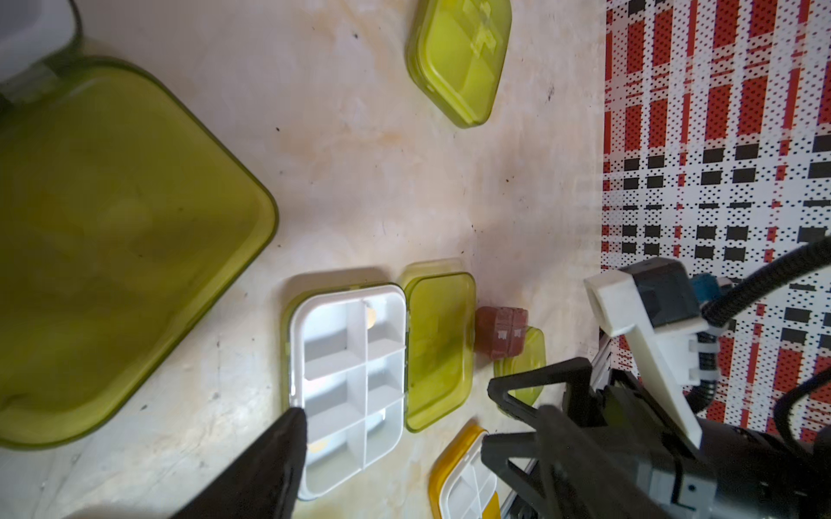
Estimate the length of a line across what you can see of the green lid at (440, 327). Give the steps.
Real size ≈ 10.0 cm
Edge pixels: (440, 275), (441, 417)
Apparent size = sqrt((441 - 440)^2 + (417 - 275)^2) = 142 px
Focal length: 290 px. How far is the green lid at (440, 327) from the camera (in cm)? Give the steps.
Distance = focal length * real size / apparent size = 290 * 10.0 / 142 = 20.4 cm
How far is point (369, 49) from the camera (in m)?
0.158
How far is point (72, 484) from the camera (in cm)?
9.5
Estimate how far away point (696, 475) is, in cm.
13.0
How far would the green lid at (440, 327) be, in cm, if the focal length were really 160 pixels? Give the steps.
Distance = focal length * real size / apparent size = 160 * 10.0 / 142 = 11.3 cm
